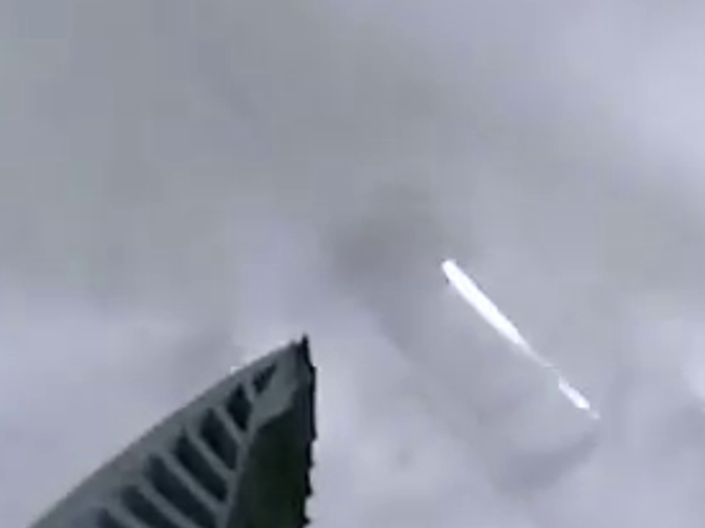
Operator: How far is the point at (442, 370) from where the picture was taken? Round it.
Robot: 6 in, roughly.
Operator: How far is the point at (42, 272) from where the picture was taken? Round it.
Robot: 6 in, roughly.
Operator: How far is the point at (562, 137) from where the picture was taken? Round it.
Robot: 5 in, roughly.
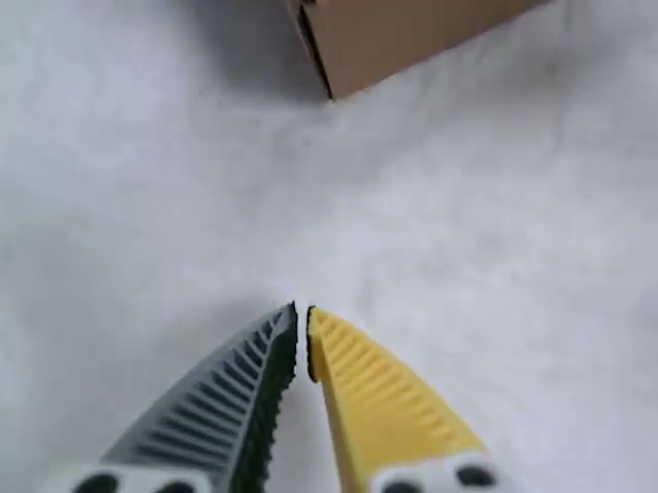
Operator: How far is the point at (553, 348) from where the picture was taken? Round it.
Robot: 6 in, roughly.
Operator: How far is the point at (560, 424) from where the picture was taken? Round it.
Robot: 6 in, roughly.
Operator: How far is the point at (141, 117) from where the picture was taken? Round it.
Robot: 7 in, roughly.
